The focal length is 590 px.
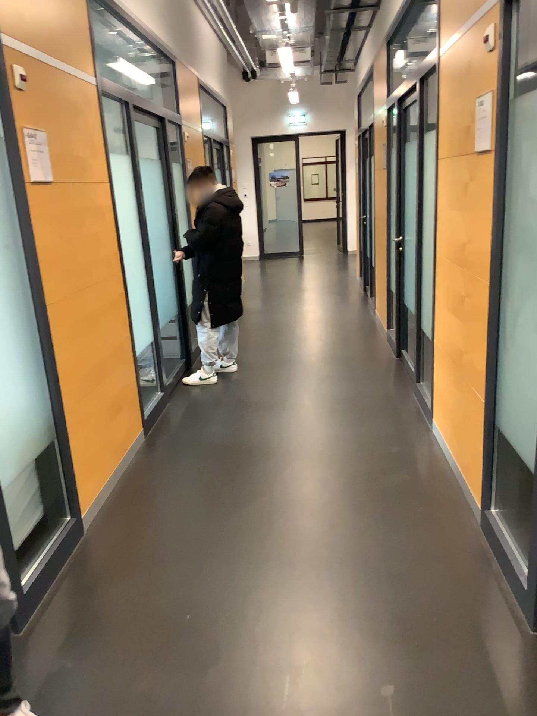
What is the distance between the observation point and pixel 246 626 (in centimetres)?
209

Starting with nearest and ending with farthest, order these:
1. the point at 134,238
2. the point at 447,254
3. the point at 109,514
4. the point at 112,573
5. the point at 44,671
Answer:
the point at 44,671, the point at 112,573, the point at 109,514, the point at 447,254, the point at 134,238

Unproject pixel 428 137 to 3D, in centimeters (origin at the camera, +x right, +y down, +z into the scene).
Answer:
(113, -150, 419)

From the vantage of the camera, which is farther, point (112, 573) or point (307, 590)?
point (112, 573)

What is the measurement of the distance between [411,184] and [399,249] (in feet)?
1.85

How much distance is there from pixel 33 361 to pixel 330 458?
170 cm

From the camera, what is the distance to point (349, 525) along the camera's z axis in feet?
8.76

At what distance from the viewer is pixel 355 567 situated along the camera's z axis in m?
2.38

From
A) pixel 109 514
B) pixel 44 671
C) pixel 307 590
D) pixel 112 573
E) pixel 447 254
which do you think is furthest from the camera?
pixel 447 254

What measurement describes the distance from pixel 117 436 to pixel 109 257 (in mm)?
992

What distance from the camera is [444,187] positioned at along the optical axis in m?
3.07

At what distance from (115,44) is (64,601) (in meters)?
3.08

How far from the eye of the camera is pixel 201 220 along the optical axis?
15.5 ft

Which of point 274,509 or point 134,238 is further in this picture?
point 134,238

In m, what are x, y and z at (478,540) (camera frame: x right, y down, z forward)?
(0.88, 0.79, 2.48)

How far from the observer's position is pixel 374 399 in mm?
4199

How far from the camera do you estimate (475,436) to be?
8.38 ft

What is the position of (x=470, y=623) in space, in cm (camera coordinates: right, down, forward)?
(70, 94, 205)

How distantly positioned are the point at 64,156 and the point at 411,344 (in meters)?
2.96

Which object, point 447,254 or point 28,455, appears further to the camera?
point 447,254

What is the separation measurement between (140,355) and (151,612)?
210 cm

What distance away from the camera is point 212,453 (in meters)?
3.50

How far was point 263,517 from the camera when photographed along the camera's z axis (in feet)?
9.12
